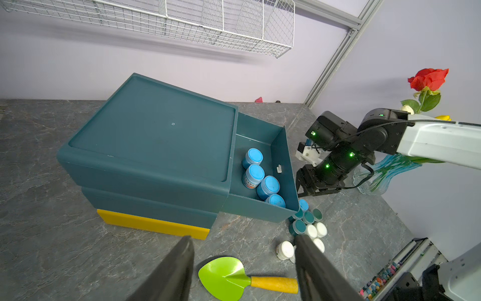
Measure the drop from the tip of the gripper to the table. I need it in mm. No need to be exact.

about 323 mm

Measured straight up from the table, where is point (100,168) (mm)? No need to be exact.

about 212 mm

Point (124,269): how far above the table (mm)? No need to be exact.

about 0 mm

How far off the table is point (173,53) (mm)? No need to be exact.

about 150 mm

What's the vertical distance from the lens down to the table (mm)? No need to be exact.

about 422 mm

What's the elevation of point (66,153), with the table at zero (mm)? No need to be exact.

about 221 mm

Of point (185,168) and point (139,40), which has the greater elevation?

point (185,168)

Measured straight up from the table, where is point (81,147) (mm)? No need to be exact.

about 222 mm

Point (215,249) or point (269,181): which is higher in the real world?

point (269,181)

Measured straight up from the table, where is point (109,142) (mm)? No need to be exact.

about 220 mm

